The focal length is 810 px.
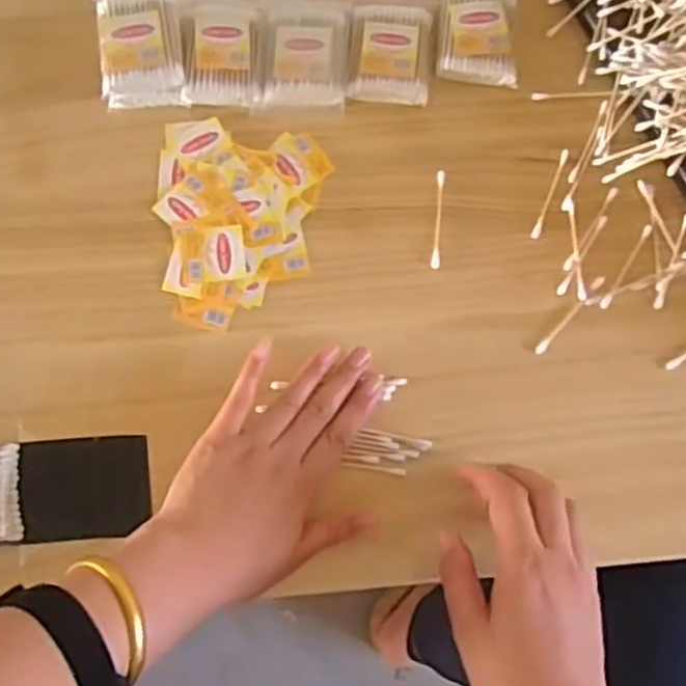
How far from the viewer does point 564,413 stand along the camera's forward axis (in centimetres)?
53.2

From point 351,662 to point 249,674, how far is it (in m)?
0.118

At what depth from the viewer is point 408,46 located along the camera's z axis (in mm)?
570

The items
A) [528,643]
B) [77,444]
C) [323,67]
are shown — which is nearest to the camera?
[528,643]

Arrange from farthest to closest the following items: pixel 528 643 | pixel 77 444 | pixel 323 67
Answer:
pixel 323 67
pixel 77 444
pixel 528 643

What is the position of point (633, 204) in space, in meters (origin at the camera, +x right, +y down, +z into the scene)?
(0.198, -0.096, 0.569)

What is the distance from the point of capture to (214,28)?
55.7cm

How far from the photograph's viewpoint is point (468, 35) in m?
0.578

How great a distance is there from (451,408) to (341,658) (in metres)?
0.544

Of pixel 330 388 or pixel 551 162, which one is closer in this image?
pixel 330 388

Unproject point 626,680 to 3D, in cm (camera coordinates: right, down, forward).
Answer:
(17.5, 21.0, 53.4)

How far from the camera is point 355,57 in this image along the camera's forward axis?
1.860 feet

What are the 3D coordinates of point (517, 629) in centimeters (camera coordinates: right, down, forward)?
(8.6, 14.2, 42.1)

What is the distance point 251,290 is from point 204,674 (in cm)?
58.0

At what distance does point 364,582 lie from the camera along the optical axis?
51.7 centimetres

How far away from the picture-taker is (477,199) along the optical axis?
0.561 metres

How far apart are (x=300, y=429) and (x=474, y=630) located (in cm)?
14.8

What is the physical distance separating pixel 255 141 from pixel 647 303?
284mm

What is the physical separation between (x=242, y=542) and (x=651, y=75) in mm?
401

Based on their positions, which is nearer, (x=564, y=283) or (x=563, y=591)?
(x=563, y=591)

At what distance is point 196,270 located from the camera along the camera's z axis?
0.534 metres

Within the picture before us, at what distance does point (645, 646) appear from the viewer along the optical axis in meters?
0.540

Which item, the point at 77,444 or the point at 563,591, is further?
the point at 77,444
